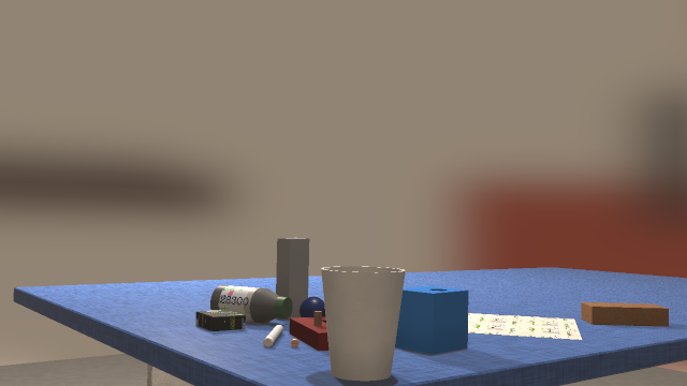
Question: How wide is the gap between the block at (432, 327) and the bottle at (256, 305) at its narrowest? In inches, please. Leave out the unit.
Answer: 7.8

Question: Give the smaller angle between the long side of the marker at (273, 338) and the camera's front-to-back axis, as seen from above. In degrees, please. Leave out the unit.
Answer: 2

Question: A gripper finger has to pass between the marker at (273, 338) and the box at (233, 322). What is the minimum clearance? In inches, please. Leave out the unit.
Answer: 1.9

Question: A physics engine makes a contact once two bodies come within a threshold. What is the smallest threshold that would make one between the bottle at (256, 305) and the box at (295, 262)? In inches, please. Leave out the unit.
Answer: 0.8

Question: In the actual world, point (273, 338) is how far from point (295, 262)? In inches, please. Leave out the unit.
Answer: 9.3

